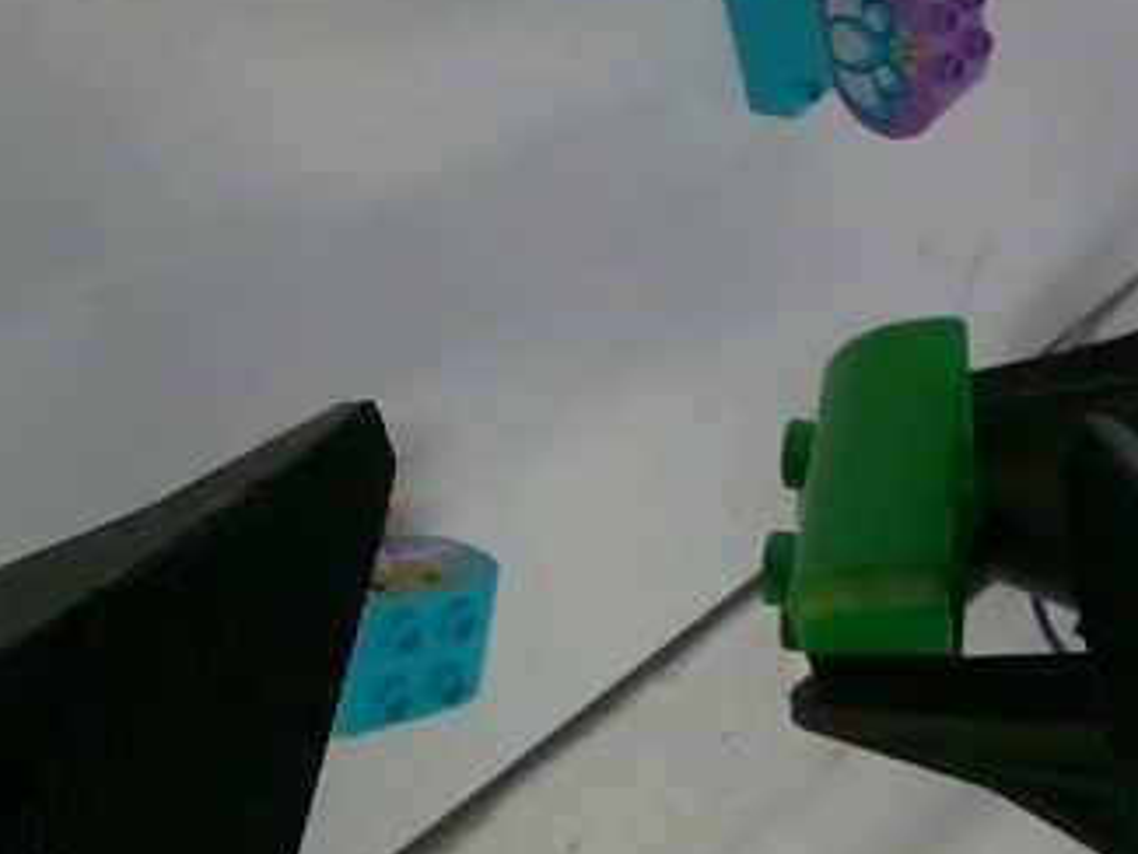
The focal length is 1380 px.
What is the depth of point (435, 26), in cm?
35.3
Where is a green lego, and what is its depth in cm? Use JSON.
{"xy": [873, 572], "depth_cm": 14.9}
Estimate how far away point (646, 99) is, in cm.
41.9
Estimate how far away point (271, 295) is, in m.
0.33
